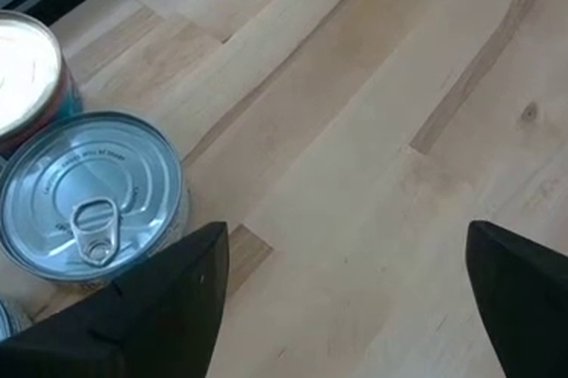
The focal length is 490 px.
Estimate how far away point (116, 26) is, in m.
0.32
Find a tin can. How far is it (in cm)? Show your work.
Location: (90, 193)
Edges: (4, 247), (172, 147)
Apparent size = sqrt((172 - 4)^2 + (247 - 147)^2) = 196 px
True size ≈ 8.4 cm
Distance = focal length * true size / apparent size = 490 * 8.4 / 196 = 21.0 cm
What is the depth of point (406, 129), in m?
0.29
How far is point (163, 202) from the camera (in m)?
0.23
